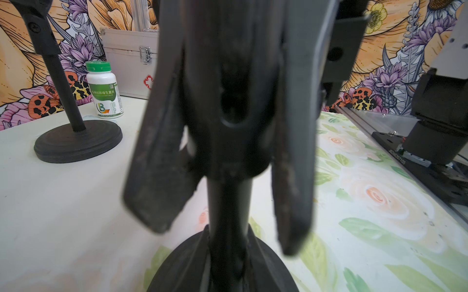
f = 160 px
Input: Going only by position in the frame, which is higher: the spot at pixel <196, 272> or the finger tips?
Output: the finger tips
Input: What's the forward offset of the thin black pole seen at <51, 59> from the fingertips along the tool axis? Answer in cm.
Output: 18.4
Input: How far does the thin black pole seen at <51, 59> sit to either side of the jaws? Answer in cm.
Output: left: 24.2
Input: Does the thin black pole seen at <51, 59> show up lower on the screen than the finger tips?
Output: no
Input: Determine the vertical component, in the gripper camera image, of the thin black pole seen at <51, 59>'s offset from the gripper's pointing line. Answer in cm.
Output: up: 8.1
